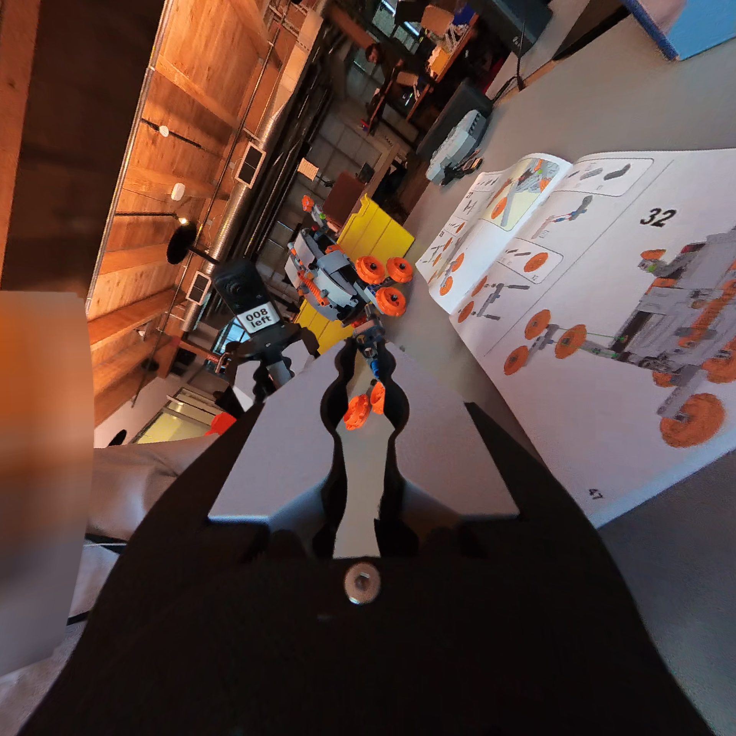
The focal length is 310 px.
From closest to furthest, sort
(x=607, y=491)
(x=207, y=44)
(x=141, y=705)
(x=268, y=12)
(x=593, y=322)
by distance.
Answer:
1. (x=141, y=705)
2. (x=607, y=491)
3. (x=593, y=322)
4. (x=207, y=44)
5. (x=268, y=12)

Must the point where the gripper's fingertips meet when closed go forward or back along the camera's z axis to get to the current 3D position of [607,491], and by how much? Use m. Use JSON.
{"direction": "back", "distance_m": 0.055}

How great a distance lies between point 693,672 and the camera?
0.224ft

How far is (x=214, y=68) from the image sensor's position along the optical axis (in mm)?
4518

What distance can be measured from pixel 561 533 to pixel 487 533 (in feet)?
0.047

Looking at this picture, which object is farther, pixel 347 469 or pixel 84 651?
pixel 347 469

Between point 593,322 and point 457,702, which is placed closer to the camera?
point 457,702

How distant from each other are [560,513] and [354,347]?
0.096 metres

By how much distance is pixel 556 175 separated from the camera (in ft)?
0.685

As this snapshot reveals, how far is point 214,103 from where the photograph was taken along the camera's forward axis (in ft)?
14.128

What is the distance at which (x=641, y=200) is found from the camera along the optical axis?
138mm

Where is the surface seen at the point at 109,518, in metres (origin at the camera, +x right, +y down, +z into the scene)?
(-0.299, 0.175, 0.357)

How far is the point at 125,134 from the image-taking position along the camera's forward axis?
215.7 cm

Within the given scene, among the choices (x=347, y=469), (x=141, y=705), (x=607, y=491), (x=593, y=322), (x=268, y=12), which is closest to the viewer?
(x=141, y=705)

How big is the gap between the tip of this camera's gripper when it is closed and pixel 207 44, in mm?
6292

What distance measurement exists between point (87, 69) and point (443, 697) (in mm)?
3814

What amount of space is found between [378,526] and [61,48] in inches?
141.85

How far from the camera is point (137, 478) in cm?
40.5

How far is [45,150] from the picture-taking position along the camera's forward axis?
2324 mm

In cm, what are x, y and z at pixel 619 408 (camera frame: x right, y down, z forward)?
(8.7, 1.4, 10.7)

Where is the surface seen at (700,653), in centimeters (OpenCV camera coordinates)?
(7.4, 6.3, 6.8)

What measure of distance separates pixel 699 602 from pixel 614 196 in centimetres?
16.7

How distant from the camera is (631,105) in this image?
7.17 inches

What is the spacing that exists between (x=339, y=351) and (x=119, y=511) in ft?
1.359

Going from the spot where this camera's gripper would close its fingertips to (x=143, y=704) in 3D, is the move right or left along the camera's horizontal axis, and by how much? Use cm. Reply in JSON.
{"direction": "left", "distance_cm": 2.7}

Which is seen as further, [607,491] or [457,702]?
[607,491]

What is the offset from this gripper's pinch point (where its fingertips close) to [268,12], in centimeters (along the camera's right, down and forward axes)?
(-160.8, -571.8, 482.5)
